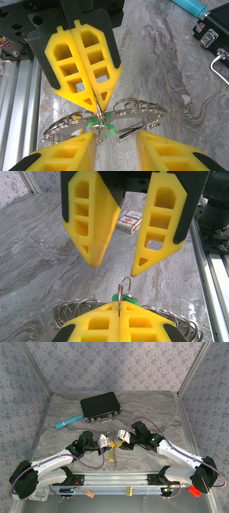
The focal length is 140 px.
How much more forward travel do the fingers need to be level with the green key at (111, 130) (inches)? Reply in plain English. The remaining forward travel before the fingers are even with the green key at (111, 130) is 0.9 in.
